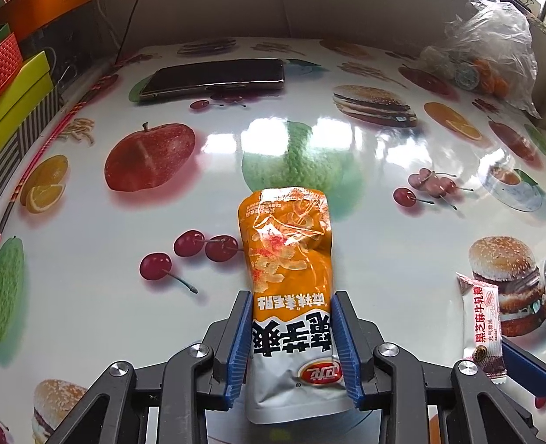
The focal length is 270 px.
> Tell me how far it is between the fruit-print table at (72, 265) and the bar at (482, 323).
Roughly 26.1 centimeters.
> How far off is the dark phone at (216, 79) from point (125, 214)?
Approximately 17.8 centimeters.
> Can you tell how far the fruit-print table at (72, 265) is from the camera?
About 14.7 centimeters.
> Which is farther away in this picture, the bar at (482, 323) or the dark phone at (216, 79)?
The dark phone is further.
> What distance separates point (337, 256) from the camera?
About 15.4 centimeters from the camera.
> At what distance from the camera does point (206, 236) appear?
16.2 centimeters or so.
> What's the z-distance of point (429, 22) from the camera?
Around 34.5 centimeters.
